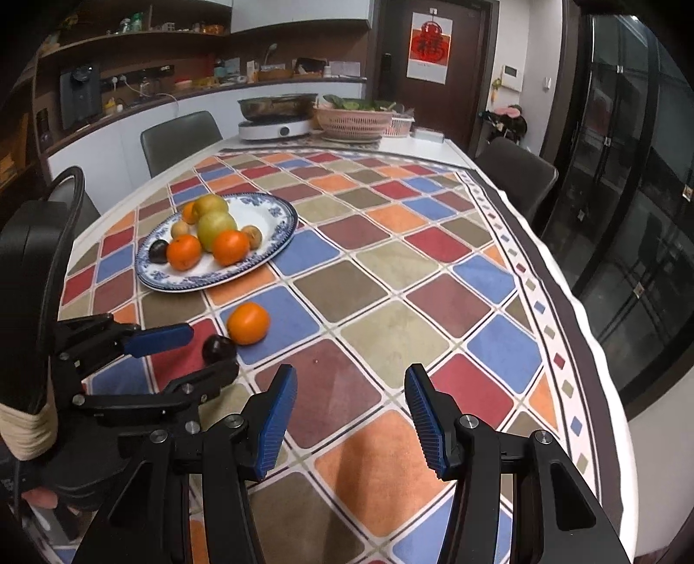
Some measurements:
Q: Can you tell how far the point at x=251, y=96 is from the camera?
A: The point at x=251, y=96 sits 145.4 cm from the camera.
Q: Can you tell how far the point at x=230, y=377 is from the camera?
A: The point at x=230, y=377 sits 15.8 cm from the camera.
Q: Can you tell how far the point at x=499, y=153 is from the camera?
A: The point at x=499, y=153 sits 62.6 cm from the camera.
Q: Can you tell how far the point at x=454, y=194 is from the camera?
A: The point at x=454, y=194 sits 45.8 cm from the camera.
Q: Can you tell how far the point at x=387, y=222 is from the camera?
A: The point at x=387, y=222 sits 34.8 cm from the camera.
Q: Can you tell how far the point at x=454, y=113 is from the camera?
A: The point at x=454, y=113 sits 177.1 cm from the camera.
